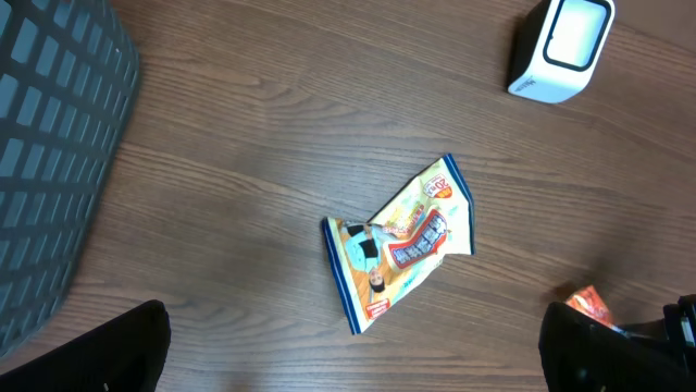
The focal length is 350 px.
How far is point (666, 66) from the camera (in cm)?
55.1
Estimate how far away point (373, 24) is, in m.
0.47
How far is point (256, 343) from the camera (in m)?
0.43
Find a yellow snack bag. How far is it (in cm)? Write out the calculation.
Position in the image: (387, 250)
Endpoints: (336, 280), (473, 207)
Apparent size = √((473 − 336)² + (280 − 207)²) = 155 px
Actual size ≈ 19.6 cm
Distance from the camera = focal length × actual size / apparent size = 350 × 19.6 / 155 = 44.3 cm
